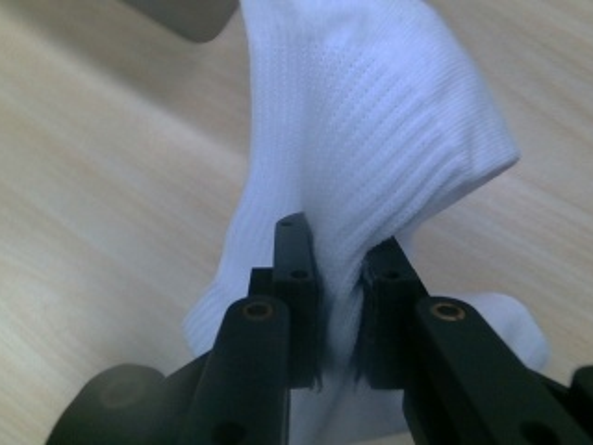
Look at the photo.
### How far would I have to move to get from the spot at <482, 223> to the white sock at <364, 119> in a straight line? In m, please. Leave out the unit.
0.092

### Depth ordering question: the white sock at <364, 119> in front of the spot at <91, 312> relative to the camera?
yes

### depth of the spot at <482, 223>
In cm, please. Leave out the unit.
15.8

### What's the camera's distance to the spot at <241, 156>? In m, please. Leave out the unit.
0.167

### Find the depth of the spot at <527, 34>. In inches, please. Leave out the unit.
6.0

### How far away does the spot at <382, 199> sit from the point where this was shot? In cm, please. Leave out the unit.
9.0

